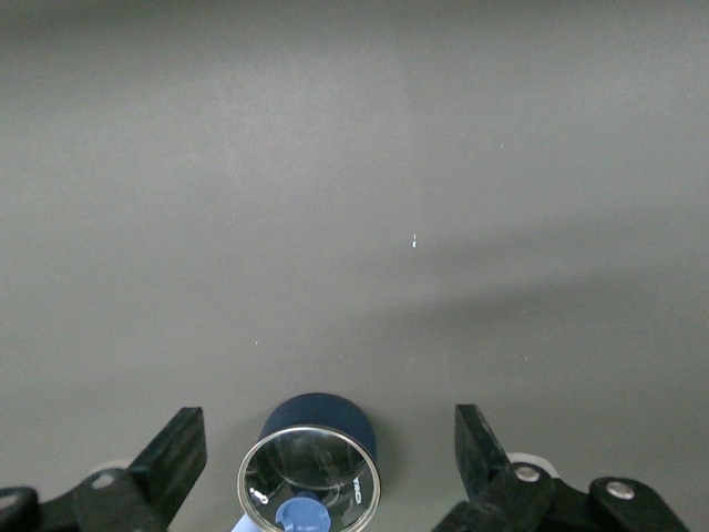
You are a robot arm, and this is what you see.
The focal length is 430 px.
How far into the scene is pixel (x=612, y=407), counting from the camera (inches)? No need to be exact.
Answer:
It's roughly 22 inches from the lens.
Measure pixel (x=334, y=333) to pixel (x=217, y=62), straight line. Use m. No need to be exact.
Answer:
0.35 meters or so.
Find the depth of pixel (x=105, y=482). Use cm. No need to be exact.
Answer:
10 centimeters.
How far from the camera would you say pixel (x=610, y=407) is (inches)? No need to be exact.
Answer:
Looks like 22 inches.
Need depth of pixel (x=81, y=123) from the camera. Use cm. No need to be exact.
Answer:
Maybe 50 centimeters.
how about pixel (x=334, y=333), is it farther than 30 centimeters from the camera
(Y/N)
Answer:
Y
